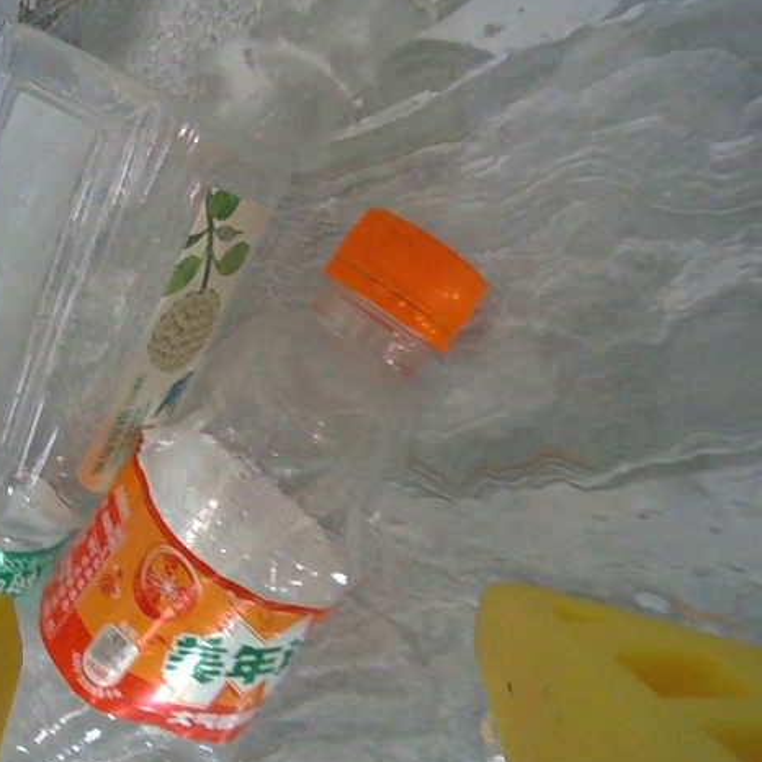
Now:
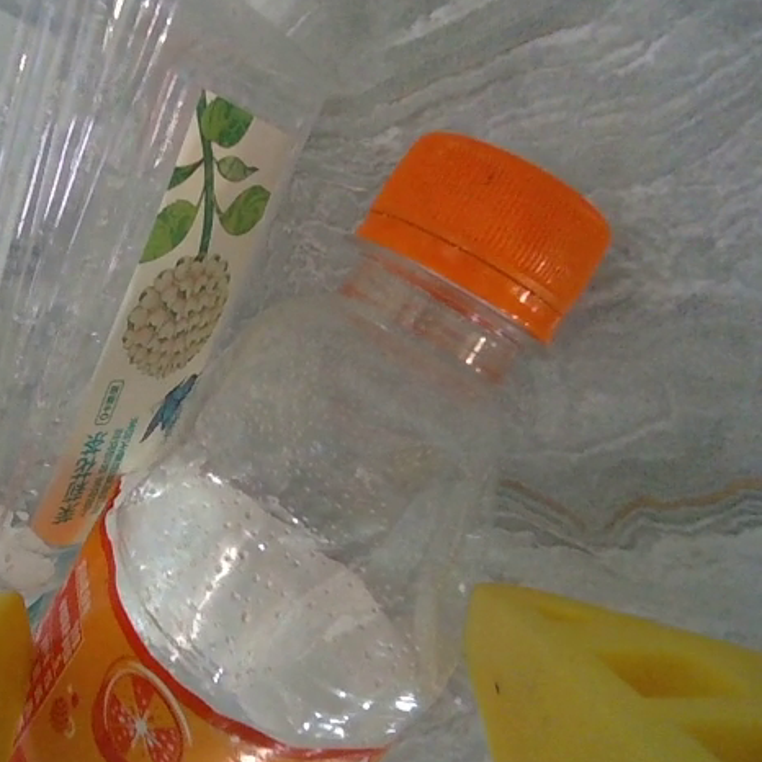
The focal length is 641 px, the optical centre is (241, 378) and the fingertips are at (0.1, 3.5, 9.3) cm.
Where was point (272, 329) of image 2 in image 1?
[263, 330]
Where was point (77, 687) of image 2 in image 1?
[121, 565]
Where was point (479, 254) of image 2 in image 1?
[400, 293]
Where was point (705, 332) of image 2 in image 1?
[526, 352]
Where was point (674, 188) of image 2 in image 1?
[510, 255]
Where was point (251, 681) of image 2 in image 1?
[239, 559]
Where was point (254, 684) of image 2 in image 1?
[241, 561]
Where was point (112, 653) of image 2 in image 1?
[149, 540]
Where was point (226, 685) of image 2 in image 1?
[225, 561]
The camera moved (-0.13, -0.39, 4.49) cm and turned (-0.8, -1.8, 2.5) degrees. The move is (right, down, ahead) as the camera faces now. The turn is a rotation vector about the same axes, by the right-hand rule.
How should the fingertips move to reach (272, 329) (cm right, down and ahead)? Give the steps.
Same point in image 1: (263, 330)
Lens distortion: too large to triangulate
Depth ≈ 12.7 cm
Right of the camera = (x − centre x) × depth ÷ focal length = (272 − 241) × 12.7 ÷ 641 = 0.6 cm
Down from the camera = (y − centre y) × depth ÷ focal length = (329 − 378) × 12.7 ÷ 641 = -1.0 cm
From the fingertips = (right, down, depth) − fingertips = (0.6, -1.0, 12.7) − (0.1, 3.5, 9.3) = (0.5, -4.5, 3.4) cm
Between the fingers? no
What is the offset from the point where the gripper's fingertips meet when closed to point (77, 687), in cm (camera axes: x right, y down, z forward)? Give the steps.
Same point in image 1: (121, 565)
Lens distortion: small
Without the rotation = (121, 565) rotated by (0.8, 1.8, -2.5) degrees = (150, 559)
Shift in y = 559 − 687 = -128 px
Pixels from centre = 559 − 378 = 181 px
Depth = (focal length × move down − pixels from centre × move ahead) ÷ shift = (641 × (-0.39) − 181 × 4.49) ÷ (-128) = (-249.99 − 812.69) ÷ (-128) = -1062.68 ÷ (-128) = 8.3 cm
Right of the camera = (x − centre x) × depth ÷ focal length = (77 − 241) × 8.3 ÷ 641 = -2.1 cm
Down from the camera = (y − centre y) × depth ÷ focal length = (687 − 378) × 8.3 ÷ 641 = 4.0 cm
From the fingertips = (right, down, depth) − fingertips = (-2.1, 4.0, 8.3) − (0.1, 3.5, 9.3) = (-2.2, 0.5, -1.0) cm
Between the fingers? maybe
